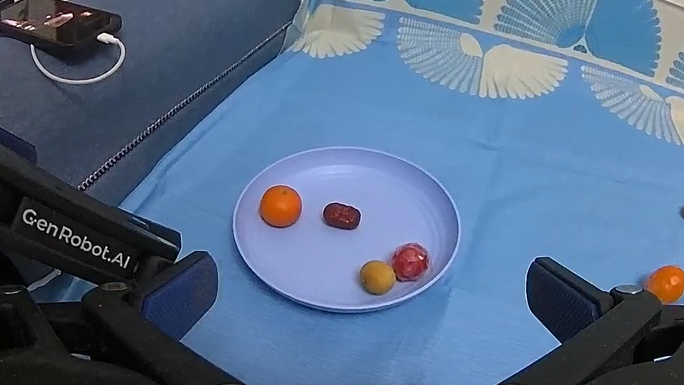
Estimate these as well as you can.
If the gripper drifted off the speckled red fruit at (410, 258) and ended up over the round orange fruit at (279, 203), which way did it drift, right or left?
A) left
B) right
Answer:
A
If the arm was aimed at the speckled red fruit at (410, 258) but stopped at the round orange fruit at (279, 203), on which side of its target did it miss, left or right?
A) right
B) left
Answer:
B
